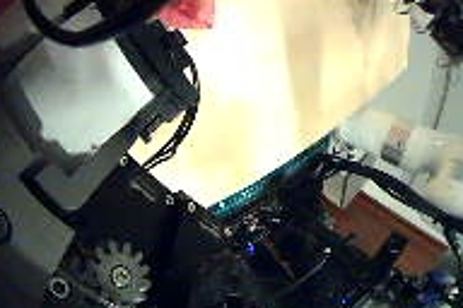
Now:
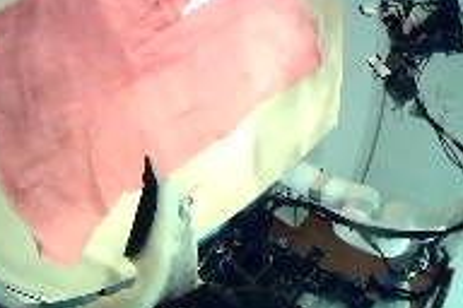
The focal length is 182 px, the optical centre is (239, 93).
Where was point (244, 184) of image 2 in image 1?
[289, 116]
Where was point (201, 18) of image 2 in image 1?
out of view
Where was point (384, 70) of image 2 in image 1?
moved
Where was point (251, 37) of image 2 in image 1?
out of view
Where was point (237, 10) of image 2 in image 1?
out of view
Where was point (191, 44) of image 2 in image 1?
out of view
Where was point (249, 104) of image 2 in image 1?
out of view
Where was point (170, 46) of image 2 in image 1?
out of view
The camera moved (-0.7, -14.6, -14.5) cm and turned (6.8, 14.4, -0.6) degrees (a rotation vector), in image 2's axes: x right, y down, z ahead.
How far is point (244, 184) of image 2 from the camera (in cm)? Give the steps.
Same point in image 1: (289, 116)
Lens distortion: too large to triangulate
Depth by eye ≈ 38.9 cm
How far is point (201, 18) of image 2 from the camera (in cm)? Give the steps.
Same point in image 1: out of view, so can't triangulate
Depth by eye ≈ 22.5 cm
